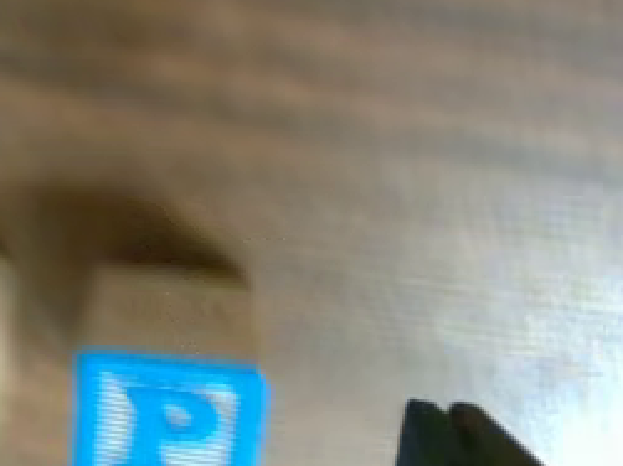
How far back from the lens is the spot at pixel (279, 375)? 16.7 cm
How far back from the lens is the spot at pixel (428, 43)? 14.4 cm
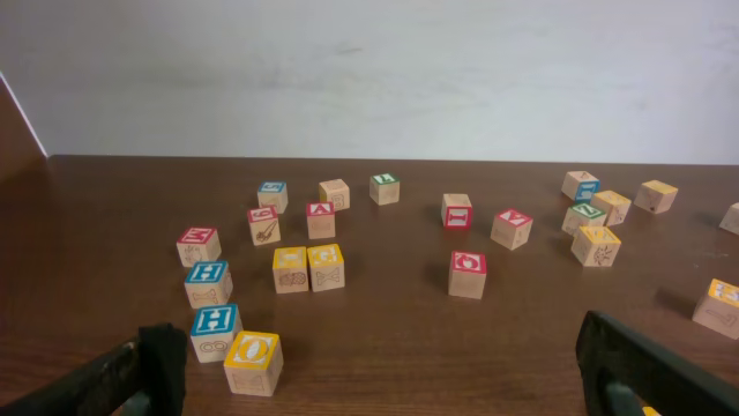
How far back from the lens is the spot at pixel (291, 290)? 35.5 cm
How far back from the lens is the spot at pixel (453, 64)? 56.1 cm
